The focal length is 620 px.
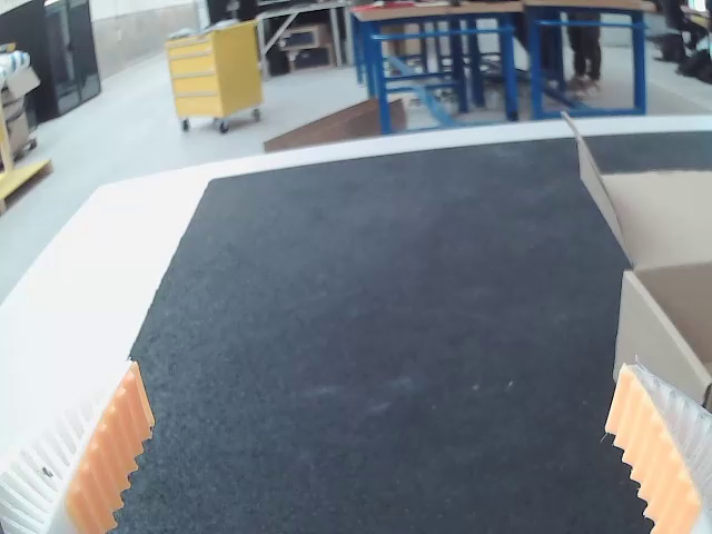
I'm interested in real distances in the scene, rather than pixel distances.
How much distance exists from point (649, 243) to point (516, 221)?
11.66 inches

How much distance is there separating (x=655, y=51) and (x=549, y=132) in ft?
23.215

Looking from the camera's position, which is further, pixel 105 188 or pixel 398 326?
pixel 105 188

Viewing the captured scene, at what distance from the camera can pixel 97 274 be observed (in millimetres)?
676

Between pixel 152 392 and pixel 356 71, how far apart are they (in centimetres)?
610.8

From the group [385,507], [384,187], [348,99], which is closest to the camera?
[385,507]

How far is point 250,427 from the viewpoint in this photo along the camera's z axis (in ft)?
1.345

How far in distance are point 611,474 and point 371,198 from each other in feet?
1.736

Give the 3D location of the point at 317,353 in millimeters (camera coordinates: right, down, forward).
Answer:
(-53, 60, 486)

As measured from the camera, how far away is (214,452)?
0.389 meters

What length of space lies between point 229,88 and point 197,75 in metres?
0.307

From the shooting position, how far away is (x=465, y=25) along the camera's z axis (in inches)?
133.18

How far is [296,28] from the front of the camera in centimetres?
660.7

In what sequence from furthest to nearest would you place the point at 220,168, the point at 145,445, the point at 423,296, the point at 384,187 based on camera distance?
1. the point at 220,168
2. the point at 384,187
3. the point at 423,296
4. the point at 145,445

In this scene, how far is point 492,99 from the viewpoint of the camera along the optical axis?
15.184 ft

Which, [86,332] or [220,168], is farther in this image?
[220,168]

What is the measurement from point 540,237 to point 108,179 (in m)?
3.978

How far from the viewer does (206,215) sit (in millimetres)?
802

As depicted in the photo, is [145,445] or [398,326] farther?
[398,326]

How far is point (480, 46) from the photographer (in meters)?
4.626

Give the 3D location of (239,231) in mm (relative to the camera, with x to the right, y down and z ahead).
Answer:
(-176, -57, 736)

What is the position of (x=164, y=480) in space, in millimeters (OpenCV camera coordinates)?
(-146, 134, 364)

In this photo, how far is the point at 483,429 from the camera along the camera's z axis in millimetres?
386
